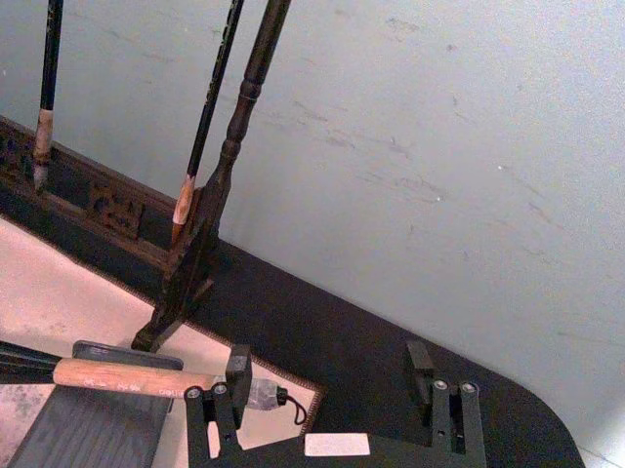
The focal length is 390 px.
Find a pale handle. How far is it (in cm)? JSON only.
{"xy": [74, 372], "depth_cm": 19.4}
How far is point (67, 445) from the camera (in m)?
0.177
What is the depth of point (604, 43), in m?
0.316
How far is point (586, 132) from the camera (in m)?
0.341
